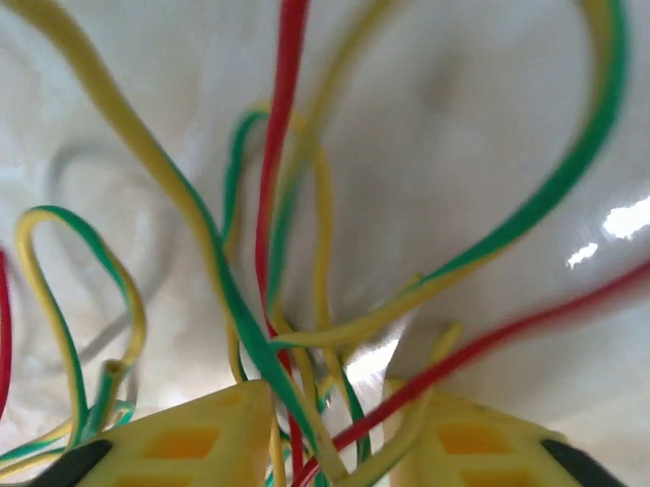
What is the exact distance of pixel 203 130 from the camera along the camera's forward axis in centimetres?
7.7

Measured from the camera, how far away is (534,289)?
0.074m

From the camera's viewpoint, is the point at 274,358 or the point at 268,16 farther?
the point at 274,358

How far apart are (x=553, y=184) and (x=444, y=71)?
2.6 centimetres

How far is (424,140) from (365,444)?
73mm

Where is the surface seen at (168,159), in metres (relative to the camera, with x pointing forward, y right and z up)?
(0.082, -0.032, 0.018)

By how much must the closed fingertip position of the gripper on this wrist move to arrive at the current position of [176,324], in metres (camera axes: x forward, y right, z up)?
(0.006, -0.038, 0.016)

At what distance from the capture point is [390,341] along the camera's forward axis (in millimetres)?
86

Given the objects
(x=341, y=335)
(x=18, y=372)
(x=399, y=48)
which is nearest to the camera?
(x=399, y=48)

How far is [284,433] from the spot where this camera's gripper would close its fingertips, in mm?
19

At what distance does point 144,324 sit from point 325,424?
5.3cm

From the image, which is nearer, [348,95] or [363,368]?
[348,95]

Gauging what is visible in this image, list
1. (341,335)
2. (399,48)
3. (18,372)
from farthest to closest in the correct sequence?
(18,372) → (341,335) → (399,48)

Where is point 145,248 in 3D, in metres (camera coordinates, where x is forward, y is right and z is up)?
(0.092, -0.042, 0.000)

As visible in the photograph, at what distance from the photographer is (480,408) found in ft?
0.244

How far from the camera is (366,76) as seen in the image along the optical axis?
0.067 metres

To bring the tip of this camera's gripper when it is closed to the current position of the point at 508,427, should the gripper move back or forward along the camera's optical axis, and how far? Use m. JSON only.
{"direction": "back", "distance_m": 0.026}

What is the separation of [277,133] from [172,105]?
0.072ft

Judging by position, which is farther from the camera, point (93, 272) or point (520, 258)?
point (93, 272)

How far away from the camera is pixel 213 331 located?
0.320 ft

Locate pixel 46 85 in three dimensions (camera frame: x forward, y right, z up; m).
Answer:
(0.082, -0.058, 0.034)

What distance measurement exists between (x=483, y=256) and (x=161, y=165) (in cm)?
6.7

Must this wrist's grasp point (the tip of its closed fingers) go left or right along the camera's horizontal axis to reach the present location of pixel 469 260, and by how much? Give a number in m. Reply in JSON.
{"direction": "right", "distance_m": 0.027}

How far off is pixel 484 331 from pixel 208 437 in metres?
0.056

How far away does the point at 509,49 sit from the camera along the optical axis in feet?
0.198

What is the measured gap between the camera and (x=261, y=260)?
8.6 cm

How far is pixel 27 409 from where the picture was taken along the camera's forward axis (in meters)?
0.131
